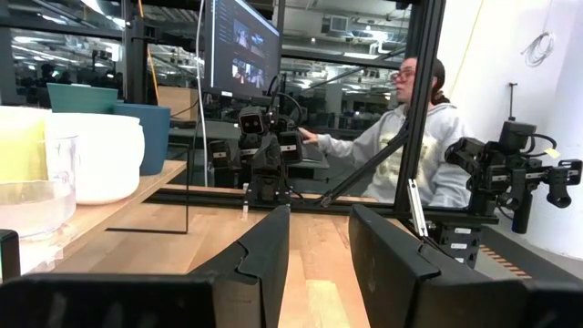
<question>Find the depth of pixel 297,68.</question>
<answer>3.285 metres.</answer>
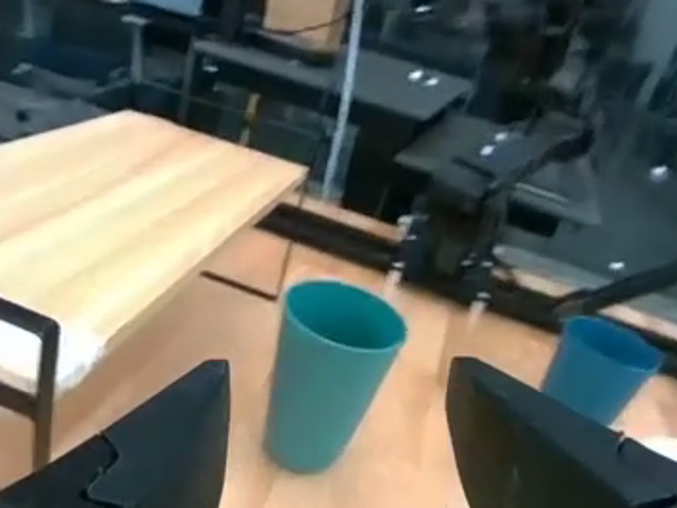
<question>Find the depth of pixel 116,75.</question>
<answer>3.123 metres.</answer>
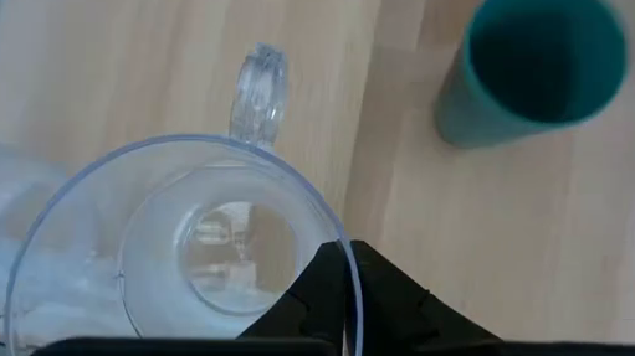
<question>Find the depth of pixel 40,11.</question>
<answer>0.201 metres.</answer>
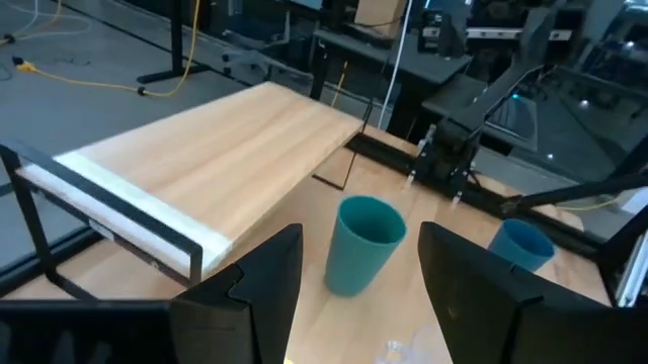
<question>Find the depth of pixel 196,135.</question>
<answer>0.397 metres.</answer>
